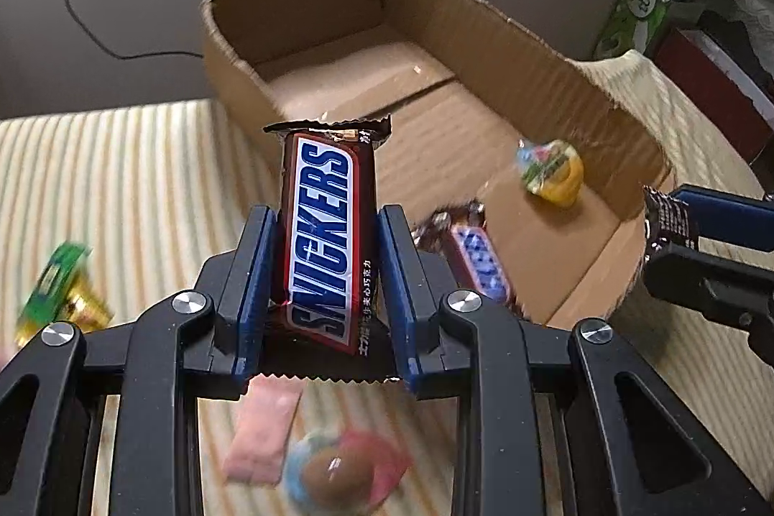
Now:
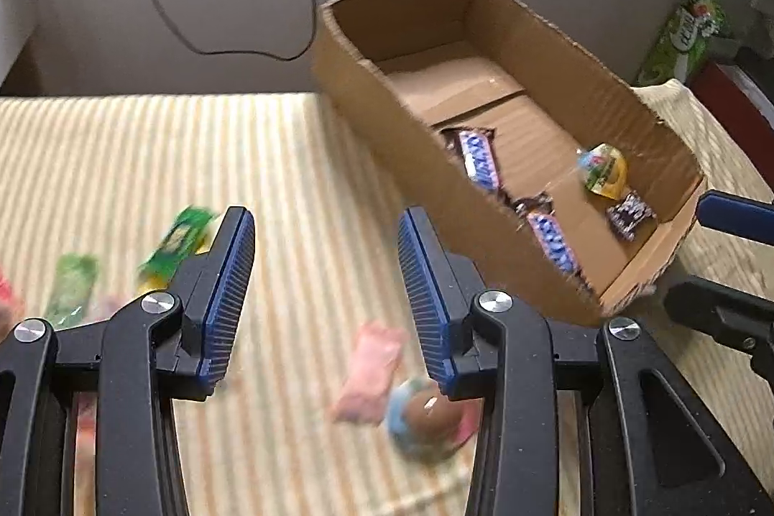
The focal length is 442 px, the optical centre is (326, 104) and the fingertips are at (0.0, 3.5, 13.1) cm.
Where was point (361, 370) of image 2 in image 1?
[250, 426]
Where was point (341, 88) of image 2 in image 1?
[228, 92]
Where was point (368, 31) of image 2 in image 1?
[263, 24]
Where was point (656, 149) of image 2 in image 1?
[613, 136]
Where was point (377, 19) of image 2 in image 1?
[274, 9]
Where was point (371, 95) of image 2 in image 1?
[253, 100]
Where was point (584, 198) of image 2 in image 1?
[525, 201]
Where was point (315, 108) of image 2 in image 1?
[206, 117]
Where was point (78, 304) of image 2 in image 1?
out of view
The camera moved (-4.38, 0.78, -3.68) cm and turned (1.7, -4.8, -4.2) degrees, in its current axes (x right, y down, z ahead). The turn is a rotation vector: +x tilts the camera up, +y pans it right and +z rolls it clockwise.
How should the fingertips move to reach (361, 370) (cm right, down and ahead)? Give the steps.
In image 1: (250, 426)
Lens distortion: too large to triangulate
Depth by eye ≈ 17.5 cm
Right of the camera ≈ 1.6 cm
Down from the camera ≈ 12.1 cm
Offset = (right, down, depth) - fingertips = (1.6, 12.1, 17.5) - (0.0, 3.5, 13.1) = (1.6, 8.6, 4.4) cm
If I closed now, would that point be between the fingertips? no
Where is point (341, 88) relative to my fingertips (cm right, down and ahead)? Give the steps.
In image 1: (228, 92)
Lens distortion: small
Corrected for the turn = (228, 92) rotated by (-1.7, 4.8, 4.2) degrees = (267, 100)
Parallax in x = 267 - 341 = -74 px
Pixels from centre = 267 - 326 = -59 px
Depth = (focal length × move right - pixels from centre × move ahead) / parallax = (442 × (-4.38) - (-59) × (-3.68)) / (-74) = (-1935.96 - 217.12) / (-74) = -2153.08 / (-74) = 29.1 cm
Right of the camera = (x - centre x) × depth / focal length = (341 - 326) × 29.1 / 442 = 1.0 cm
Down from the camera = (y - centre y) × depth / focal length = (88 - 104) × 29.1 / 442 = -1.1 cm
Offset = (right, down, depth) - fingertips = (1.0, -1.1, 29.1) - (0.0, 3.5, 13.1) = (1.0, -4.6, 16.0) cm
If I closed now, would that point be between the fingertips? no
